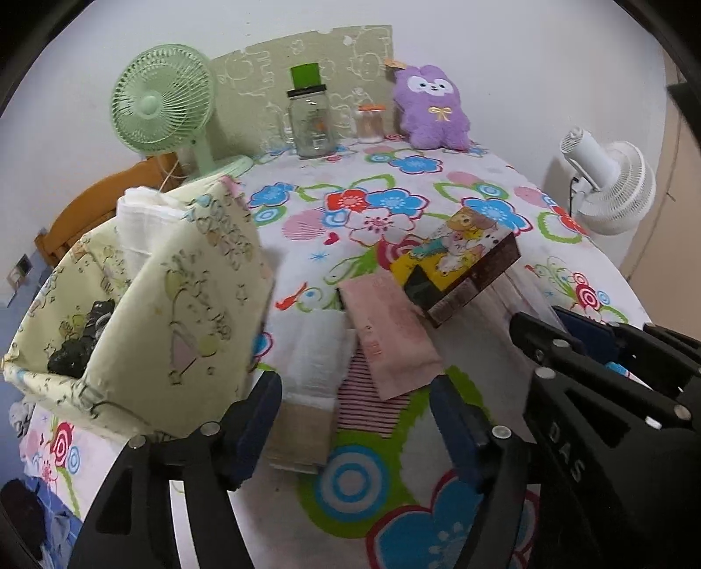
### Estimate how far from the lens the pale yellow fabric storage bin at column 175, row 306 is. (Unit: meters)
0.090 meters

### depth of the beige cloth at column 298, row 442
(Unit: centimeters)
11.8 centimeters

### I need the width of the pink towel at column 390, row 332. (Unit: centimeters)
4.2 centimeters

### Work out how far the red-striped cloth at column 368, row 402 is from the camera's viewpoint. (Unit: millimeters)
139 millimeters

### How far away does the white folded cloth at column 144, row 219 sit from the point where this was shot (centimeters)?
12.7 centimeters

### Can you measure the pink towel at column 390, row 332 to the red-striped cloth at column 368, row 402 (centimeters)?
4.3 centimeters

